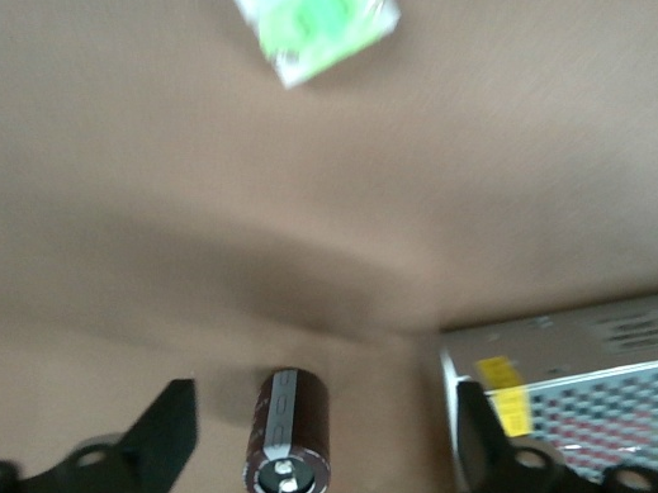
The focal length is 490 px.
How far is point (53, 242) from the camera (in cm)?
17.8
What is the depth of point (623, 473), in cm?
10.0
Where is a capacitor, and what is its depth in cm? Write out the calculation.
Pixel: (285, 475)
Endpoints: (251, 432), (327, 444)
Size in the image = sqrt((327 - 251)**2 + (444 - 432)**2) = 77 px
True size ~ 2.8 cm
Distance = focal length * true size / size in the image = 490 * 2.8 / 77 = 17.8 cm
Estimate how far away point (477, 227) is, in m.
0.186
